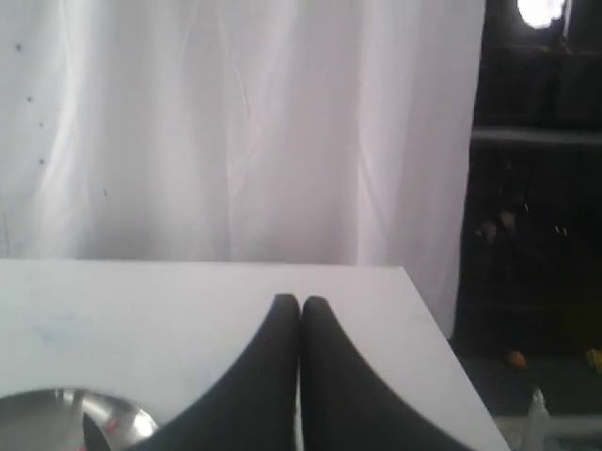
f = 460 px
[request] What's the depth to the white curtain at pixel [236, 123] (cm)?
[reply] About 78.9cm
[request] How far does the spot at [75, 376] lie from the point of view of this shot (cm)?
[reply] About 57.3cm
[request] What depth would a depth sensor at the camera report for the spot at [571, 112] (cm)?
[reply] About 158.9cm
